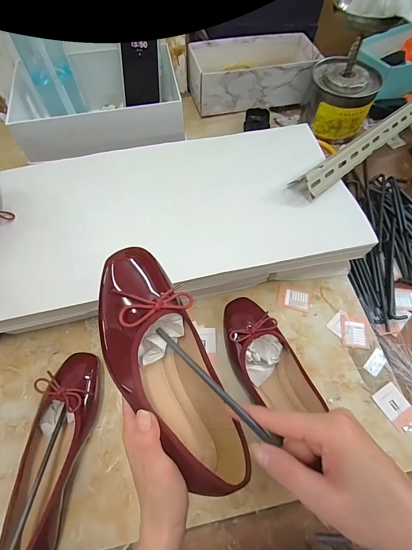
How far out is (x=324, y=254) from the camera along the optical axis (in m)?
0.431

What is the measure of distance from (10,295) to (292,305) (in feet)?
1.350

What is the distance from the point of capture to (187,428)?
29.6 centimetres

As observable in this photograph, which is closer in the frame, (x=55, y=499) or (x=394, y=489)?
(x=394, y=489)

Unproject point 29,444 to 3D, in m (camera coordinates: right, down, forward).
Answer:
(-0.216, 0.207, 0.366)

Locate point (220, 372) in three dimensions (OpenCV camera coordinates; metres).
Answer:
(0.021, 0.142, 0.436)

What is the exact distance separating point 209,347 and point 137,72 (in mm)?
560

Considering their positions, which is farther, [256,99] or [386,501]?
[256,99]

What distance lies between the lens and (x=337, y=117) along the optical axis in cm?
61.6

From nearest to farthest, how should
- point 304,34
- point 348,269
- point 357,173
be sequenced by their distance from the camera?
point 348,269
point 357,173
point 304,34

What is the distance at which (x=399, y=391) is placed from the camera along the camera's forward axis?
413 mm

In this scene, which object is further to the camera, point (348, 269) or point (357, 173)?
point (357, 173)

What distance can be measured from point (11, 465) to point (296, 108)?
0.869 metres

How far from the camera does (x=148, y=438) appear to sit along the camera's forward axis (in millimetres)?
228

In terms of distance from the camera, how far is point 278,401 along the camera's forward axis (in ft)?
1.324

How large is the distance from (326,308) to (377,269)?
12.5 centimetres

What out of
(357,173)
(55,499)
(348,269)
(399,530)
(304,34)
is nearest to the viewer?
(399,530)

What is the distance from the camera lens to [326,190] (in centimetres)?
46.3

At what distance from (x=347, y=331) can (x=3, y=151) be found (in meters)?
0.746

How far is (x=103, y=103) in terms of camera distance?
0.661m

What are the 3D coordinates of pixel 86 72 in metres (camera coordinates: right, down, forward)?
(-0.246, -0.414, 0.614)

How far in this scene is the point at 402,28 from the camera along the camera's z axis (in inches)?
29.24

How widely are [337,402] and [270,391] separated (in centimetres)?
9.2
